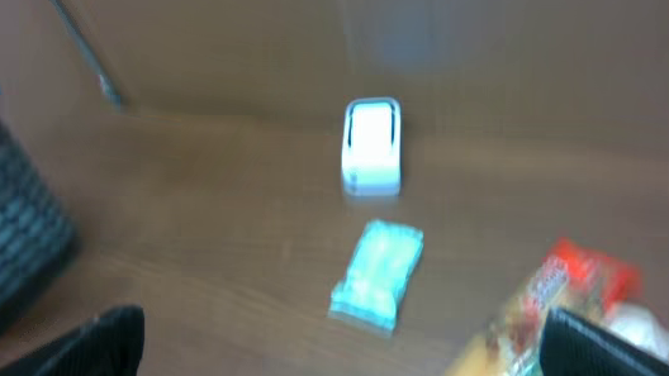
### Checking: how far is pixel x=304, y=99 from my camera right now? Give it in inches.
Pixel x=304, y=99 lies at roughly 31.7 inches from the camera.

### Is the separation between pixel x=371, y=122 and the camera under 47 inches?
yep

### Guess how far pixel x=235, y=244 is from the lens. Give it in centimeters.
The z-distance from the camera to pixel x=235, y=244 is 64.0 centimeters.

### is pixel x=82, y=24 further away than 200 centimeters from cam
nope

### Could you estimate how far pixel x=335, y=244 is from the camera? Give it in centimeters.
From the viewpoint of this photo, pixel x=335, y=244 is 60.3 centimeters away.

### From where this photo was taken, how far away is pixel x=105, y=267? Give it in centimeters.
The depth of pixel x=105, y=267 is 65.5 centimeters.

